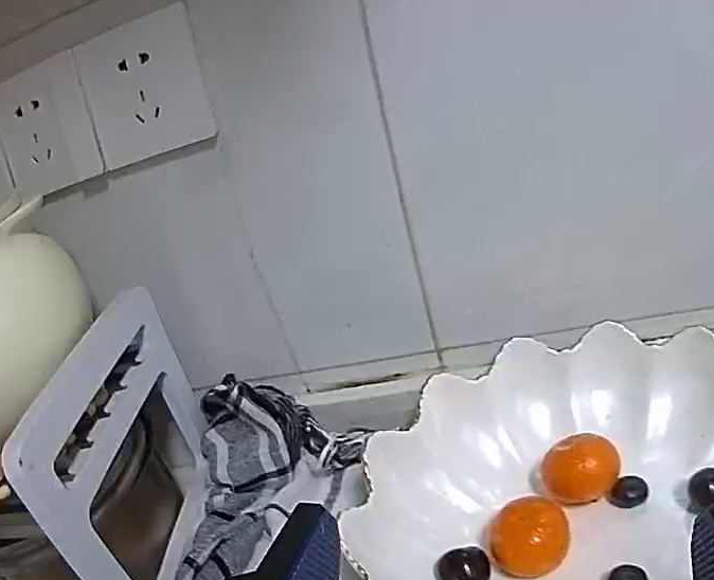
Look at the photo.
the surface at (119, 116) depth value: 40.3 centimetres
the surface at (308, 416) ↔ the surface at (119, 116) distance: 24.7 centimetres
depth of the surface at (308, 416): 46.3 centimetres
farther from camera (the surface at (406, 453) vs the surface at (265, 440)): The surface at (265, 440)
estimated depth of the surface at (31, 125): 41.2 centimetres
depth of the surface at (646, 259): 40.2 centimetres
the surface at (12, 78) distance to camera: 39.9 centimetres
